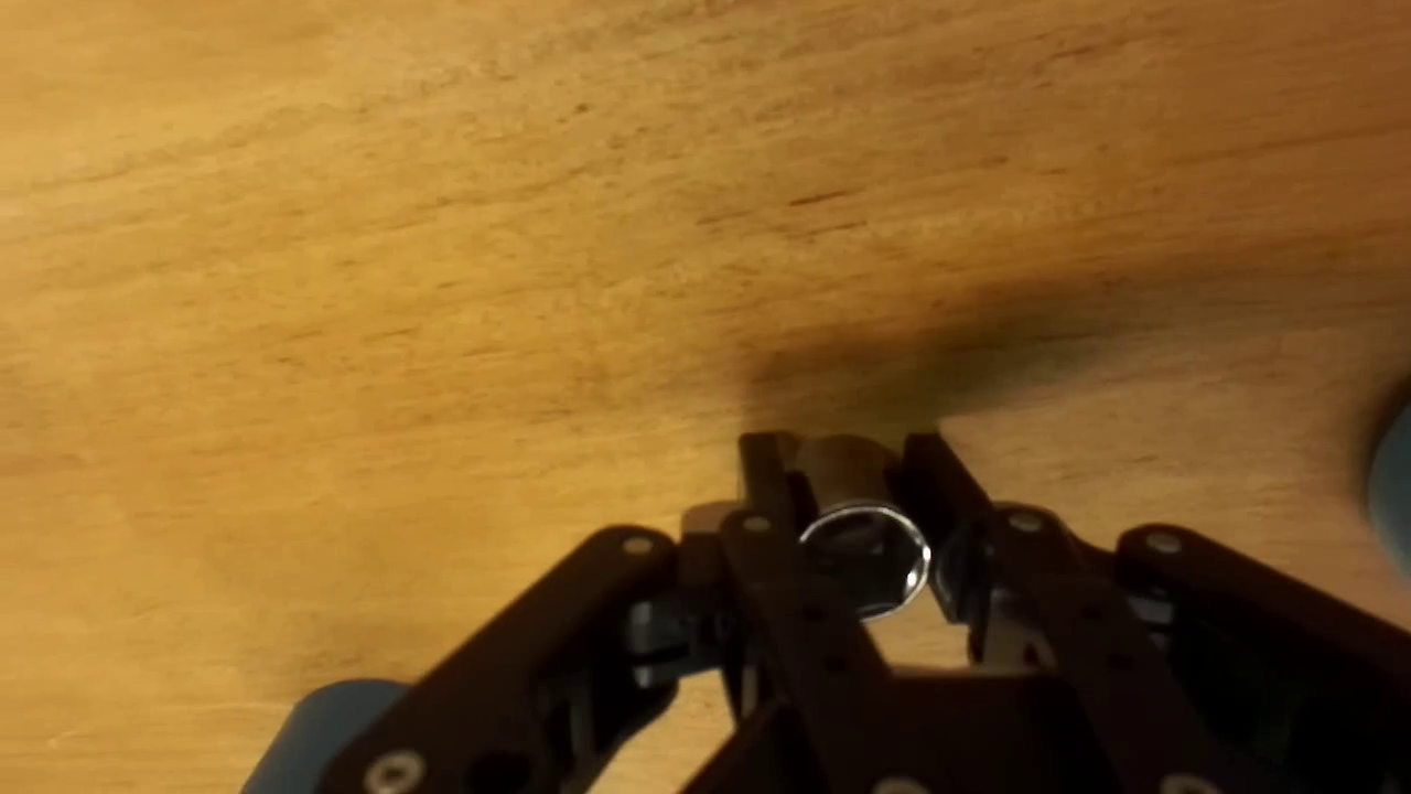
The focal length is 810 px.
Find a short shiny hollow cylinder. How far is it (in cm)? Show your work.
Position in the image: (864, 544)
Edge pixels: (821, 438), (891, 612)
Span in pixels = sqrt((891 - 821)**2 + (612 - 438)**2) = 188 px
Physical span ~ 3.6 cm
Depth = focal length * physical span / span in pixels = 810 * 3.6 / 188 = 15.5 cm
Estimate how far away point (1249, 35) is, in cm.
13.1
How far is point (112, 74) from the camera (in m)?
0.16
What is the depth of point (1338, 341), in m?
0.15
